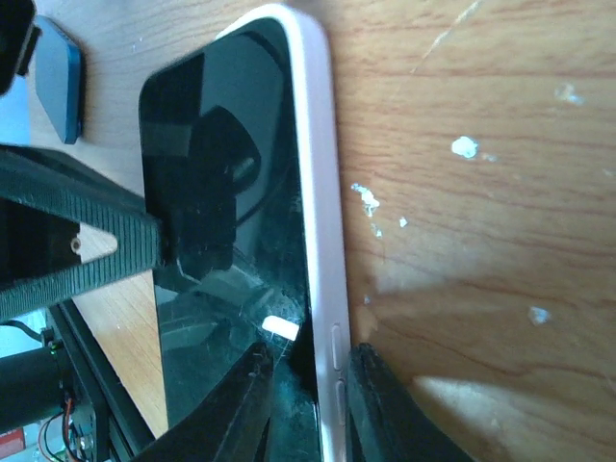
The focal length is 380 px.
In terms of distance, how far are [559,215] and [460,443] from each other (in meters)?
0.05

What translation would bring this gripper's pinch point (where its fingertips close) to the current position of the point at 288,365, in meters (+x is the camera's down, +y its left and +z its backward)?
(0.003, 0.007, -0.004)

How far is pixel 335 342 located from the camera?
9.1cm

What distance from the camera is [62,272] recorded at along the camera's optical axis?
12.3 centimetres

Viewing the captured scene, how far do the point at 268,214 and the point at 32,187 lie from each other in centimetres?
8.0

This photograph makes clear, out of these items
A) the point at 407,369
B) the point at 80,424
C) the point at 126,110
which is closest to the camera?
the point at 407,369

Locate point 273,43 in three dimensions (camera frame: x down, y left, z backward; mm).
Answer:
(-45, 8, -91)

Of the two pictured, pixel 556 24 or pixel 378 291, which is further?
pixel 378 291

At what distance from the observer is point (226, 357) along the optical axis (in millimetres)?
119

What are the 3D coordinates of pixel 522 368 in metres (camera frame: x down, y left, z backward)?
(0.026, -0.040, -0.069)

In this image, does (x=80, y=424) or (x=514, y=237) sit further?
(x=80, y=424)

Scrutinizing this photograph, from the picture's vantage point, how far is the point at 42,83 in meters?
0.33

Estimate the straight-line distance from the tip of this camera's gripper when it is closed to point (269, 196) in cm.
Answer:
4.3

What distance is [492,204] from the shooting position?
0.230ft

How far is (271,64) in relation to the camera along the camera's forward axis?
9.3 cm

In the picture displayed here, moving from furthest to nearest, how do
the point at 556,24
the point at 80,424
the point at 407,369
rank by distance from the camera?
the point at 80,424
the point at 407,369
the point at 556,24

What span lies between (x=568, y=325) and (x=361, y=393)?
0.125 ft

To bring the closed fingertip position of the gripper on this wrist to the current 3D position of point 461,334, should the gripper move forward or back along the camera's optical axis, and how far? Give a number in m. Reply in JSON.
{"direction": "back", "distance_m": 0.019}

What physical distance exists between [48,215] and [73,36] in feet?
0.69

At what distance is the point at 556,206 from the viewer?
2.46 inches

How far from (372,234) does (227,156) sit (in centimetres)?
4.8

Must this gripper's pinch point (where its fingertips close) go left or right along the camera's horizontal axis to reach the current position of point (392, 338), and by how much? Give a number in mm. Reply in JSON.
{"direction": "right", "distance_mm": 19}

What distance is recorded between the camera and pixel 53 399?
32.4 centimetres

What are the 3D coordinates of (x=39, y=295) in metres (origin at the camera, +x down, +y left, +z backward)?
(0.022, 0.088, -0.123)

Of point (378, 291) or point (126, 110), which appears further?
point (126, 110)

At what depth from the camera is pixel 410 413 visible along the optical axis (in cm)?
6.1
